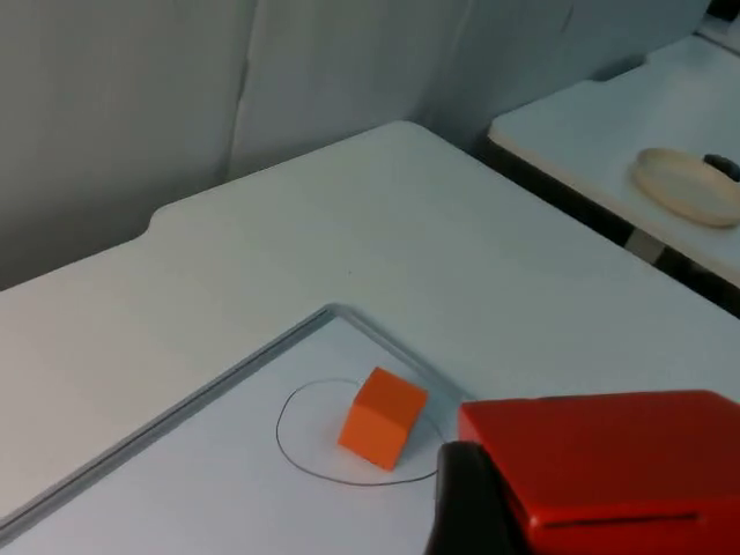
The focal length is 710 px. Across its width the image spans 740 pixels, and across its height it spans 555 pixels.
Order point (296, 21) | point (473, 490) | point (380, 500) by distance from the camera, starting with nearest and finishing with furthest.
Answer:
1. point (473, 490)
2. point (380, 500)
3. point (296, 21)

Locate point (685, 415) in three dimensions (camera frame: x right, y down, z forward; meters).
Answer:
(0.053, 0.021, 0.123)

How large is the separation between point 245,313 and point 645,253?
0.828m

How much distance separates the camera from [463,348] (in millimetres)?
726

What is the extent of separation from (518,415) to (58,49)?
58.5 cm

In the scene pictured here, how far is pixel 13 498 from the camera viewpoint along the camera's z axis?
0.483 m

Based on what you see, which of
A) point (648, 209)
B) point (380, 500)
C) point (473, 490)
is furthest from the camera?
point (648, 209)

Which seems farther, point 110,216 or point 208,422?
point 110,216

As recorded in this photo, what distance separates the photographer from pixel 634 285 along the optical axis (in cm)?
90.8

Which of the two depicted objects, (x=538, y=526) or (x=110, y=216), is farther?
(x=110, y=216)

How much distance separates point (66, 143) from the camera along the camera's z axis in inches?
25.58

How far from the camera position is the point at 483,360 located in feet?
2.362

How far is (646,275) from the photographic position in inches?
36.70

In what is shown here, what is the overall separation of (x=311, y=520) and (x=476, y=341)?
29.1 cm

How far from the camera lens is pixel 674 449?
0.366 feet

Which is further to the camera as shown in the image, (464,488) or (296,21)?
(296,21)

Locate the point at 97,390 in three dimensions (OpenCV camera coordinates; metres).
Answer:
(-0.222, 0.080, 0.573)

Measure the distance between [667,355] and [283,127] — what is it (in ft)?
1.735

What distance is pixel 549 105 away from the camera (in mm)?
1445

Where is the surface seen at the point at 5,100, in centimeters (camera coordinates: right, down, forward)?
(-29.8, -15.4, 57.8)

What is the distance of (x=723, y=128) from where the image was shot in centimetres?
158.4

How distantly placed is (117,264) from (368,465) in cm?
32.4

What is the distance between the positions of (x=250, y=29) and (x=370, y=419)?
1.438 feet
